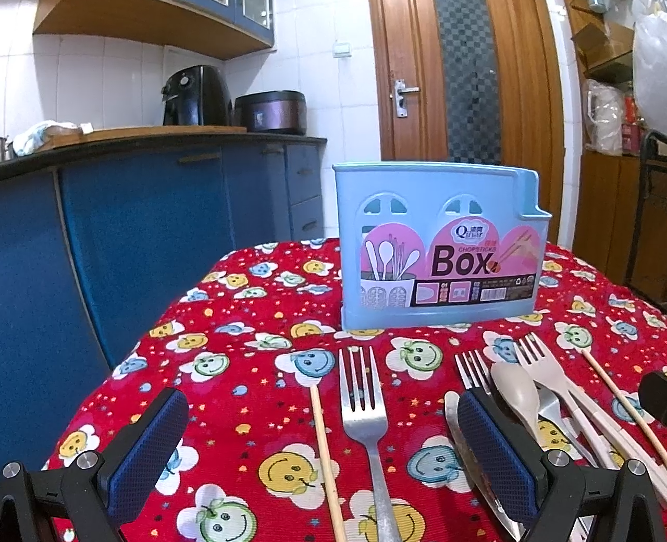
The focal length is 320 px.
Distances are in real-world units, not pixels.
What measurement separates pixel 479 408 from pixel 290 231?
1182 mm

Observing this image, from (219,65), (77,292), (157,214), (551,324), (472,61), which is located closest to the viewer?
(551,324)

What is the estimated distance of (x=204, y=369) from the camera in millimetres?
209

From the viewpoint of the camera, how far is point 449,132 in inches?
50.65

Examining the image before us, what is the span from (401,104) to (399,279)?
51.58 inches

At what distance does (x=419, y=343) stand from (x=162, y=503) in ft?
0.64

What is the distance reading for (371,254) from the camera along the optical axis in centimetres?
24.6

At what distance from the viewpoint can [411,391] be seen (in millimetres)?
189

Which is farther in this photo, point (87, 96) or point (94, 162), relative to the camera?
point (87, 96)

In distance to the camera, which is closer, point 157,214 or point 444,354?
point 444,354

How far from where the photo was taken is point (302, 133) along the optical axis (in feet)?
4.29

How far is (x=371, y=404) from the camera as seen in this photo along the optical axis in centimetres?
18.3

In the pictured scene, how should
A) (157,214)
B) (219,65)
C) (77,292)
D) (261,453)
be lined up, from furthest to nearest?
(219,65)
(157,214)
(77,292)
(261,453)

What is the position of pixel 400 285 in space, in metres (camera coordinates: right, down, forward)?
(0.054, 0.012, 0.254)

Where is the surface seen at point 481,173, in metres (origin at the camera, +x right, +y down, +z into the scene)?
(0.112, -0.076, 0.219)

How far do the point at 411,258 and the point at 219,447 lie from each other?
188 millimetres

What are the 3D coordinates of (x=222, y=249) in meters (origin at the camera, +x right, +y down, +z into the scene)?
(-0.293, -0.059, 0.814)

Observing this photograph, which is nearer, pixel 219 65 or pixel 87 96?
pixel 87 96

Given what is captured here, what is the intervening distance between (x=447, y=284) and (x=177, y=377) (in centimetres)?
22.0

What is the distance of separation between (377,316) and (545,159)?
1.43 meters

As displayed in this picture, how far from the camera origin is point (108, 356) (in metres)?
0.47

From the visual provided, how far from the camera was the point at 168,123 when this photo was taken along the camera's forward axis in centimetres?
87.7

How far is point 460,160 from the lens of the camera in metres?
1.32
